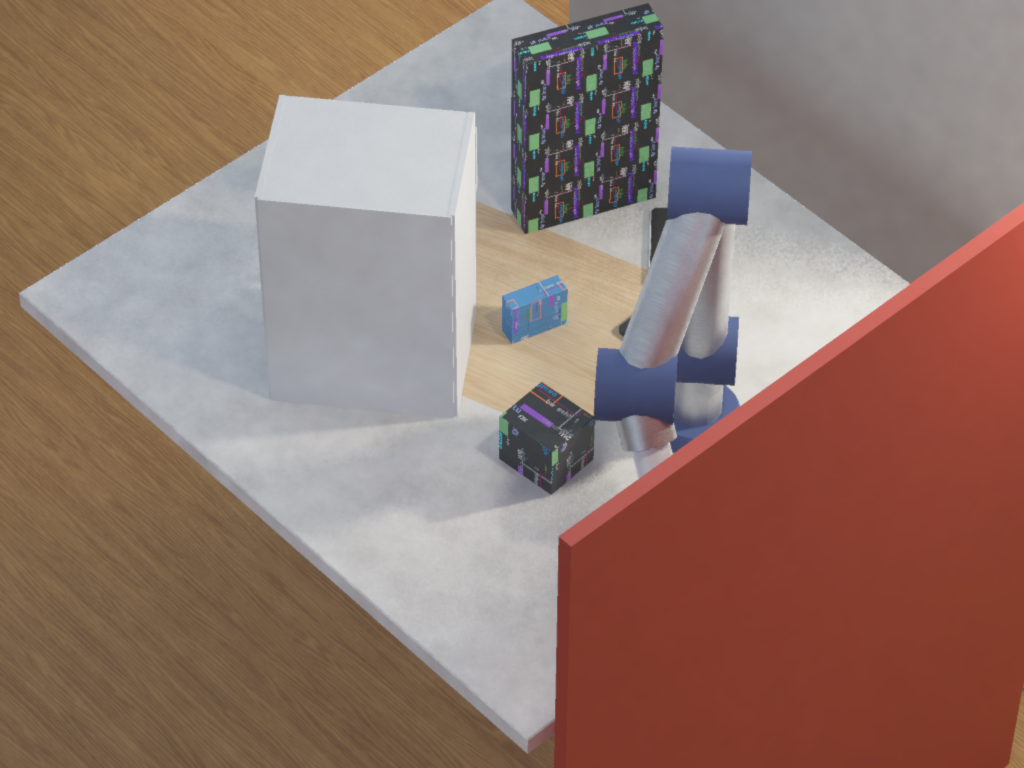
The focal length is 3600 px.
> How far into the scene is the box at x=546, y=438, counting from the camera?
4.46 m.
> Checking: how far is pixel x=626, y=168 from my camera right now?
4.79 m.
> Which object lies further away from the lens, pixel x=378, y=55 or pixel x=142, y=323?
Pixel x=378, y=55.
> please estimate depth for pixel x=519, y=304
4.63 m.
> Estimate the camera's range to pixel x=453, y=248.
4.36 m.
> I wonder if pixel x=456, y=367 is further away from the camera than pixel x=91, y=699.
No.
